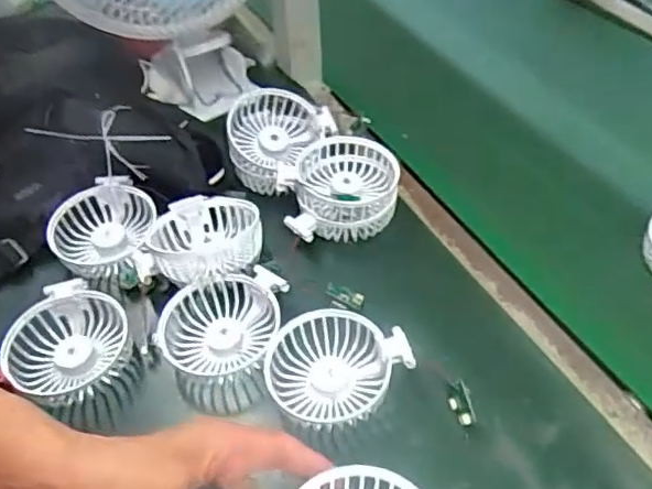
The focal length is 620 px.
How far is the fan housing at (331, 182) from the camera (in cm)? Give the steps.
Edge pixels: (277, 184), (398, 184)
Physical size ≈ 11.0 cm
Size in pixels = 398 - 277 = 121 px
Distance = focal length · physical size / size in pixels = 620 · 11.0 / 121 = 56.4 cm
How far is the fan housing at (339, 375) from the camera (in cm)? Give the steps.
Edge pixels: (263, 366), (416, 366)
Physical size ≈ 11.4 cm
Size in pixels = 416 - 263 = 153 px
Distance = focal length · physical size / size in pixels = 620 · 11.4 / 153 = 46.2 cm
